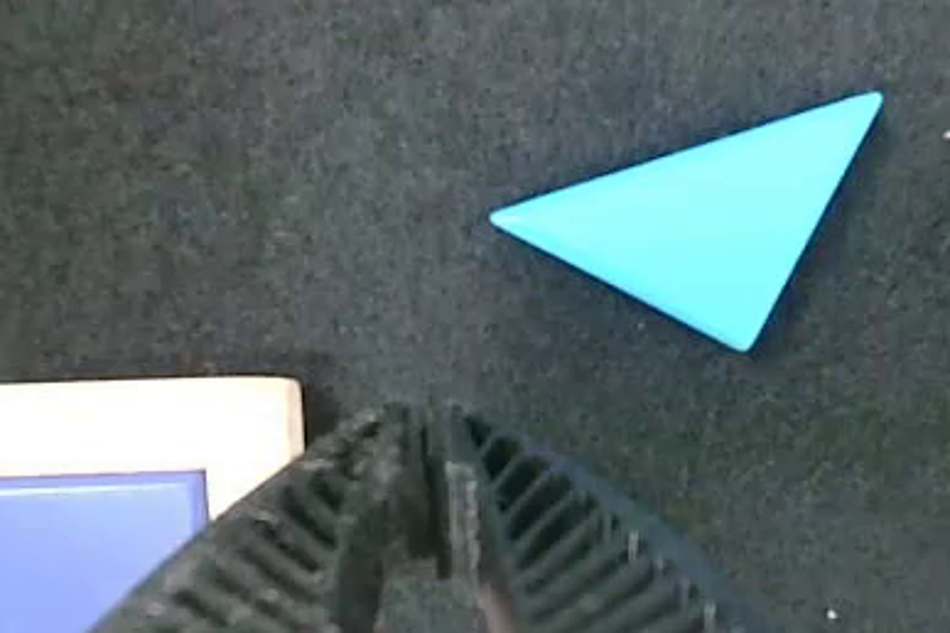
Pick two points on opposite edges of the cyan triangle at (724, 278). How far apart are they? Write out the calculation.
Actual size ≈ 2.5 cm
Endpoints: (684, 151), (747, 349)
Apparent size = √((747 − 684)² + (349 − 151)²) = 208 px
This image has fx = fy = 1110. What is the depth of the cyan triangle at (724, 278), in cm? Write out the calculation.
Depth = focal length × actual size ÷ apparent size = 1110 × 2.5 ÷ 208 = 13.3 cm
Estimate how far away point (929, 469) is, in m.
0.142
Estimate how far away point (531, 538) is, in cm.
10.6
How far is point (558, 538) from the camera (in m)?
0.106
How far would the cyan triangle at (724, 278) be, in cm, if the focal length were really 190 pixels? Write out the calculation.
Depth = focal length × actual size ÷ apparent size = 190 × 2.5 ÷ 208 = 2.3 cm
